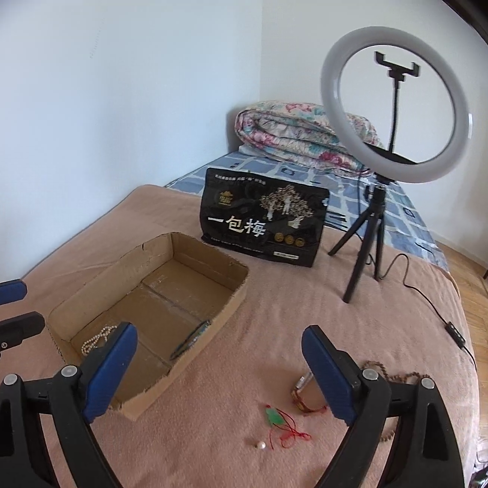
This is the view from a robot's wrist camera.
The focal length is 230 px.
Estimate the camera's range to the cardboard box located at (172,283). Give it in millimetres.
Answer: 371 mm
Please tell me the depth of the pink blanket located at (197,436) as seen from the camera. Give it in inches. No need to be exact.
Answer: 8 in
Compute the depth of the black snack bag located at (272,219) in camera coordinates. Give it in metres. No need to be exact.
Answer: 0.41 m
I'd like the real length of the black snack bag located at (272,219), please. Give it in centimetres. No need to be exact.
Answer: 23 cm
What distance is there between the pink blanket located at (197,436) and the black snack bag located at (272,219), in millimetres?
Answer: 363 mm
